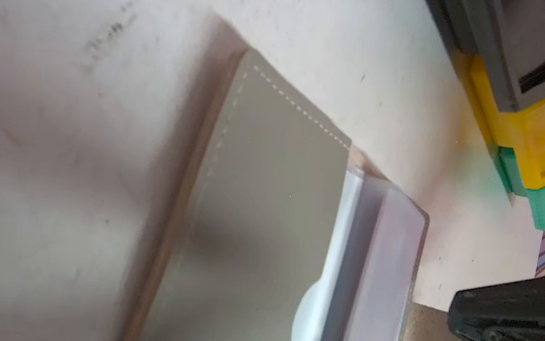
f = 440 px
proximity winner pixel (x=193, y=312) vs pixel (x=321, y=321)	pixel (x=193, y=312)
further back: pixel (x=47, y=37) or pixel (x=227, y=83)	pixel (x=227, y=83)
depth to pixel (x=542, y=339)	0.183 m
